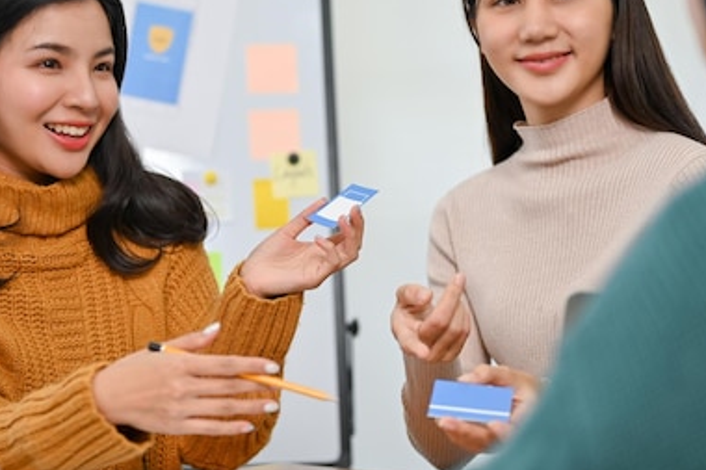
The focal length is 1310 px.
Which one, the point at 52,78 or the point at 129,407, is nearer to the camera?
the point at 129,407

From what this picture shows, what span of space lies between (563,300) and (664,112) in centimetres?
31

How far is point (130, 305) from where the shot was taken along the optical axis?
68.2 inches

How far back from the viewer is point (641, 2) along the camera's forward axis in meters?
1.83

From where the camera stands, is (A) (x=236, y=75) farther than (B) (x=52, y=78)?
Yes

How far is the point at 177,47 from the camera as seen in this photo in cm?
260

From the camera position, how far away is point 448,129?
3.19 meters

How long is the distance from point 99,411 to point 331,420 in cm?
130

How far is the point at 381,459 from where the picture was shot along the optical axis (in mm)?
3172

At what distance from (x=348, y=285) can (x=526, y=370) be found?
1432 mm

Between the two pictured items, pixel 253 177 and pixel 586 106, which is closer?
pixel 586 106

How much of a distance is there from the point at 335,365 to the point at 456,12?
1.05 meters

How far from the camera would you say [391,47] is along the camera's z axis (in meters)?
3.22

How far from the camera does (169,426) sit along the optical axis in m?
1.25

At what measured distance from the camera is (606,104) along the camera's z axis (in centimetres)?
185

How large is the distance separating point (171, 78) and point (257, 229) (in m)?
0.35

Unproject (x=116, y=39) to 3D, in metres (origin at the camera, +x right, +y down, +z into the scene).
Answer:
(-0.34, -0.28, 1.86)

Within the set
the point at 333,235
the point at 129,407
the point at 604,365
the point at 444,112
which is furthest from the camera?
the point at 444,112

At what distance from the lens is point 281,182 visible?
2.60 m

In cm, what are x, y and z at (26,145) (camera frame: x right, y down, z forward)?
(-43, -12, 172)

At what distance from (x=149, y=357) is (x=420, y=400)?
0.49 metres

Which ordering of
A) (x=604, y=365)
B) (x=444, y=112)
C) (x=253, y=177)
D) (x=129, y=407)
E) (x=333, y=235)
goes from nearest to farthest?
(x=604, y=365) < (x=129, y=407) < (x=333, y=235) < (x=253, y=177) < (x=444, y=112)

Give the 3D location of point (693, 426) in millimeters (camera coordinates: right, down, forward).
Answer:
(139, 78, 535)
